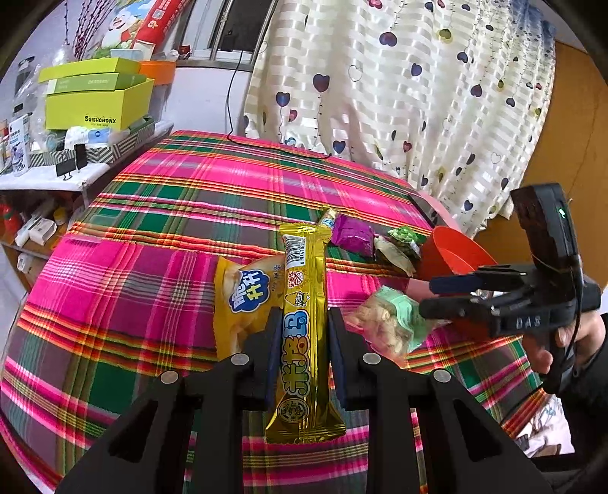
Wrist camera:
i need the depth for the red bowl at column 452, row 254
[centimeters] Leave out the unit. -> 40.0
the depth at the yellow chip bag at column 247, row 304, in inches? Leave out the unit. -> 6.1
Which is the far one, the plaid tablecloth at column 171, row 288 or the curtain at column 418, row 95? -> curtain
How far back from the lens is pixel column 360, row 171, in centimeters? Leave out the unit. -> 63.6
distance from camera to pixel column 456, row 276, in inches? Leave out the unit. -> 7.9
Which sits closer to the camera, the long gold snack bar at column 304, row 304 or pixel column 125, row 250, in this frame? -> long gold snack bar at column 304, row 304
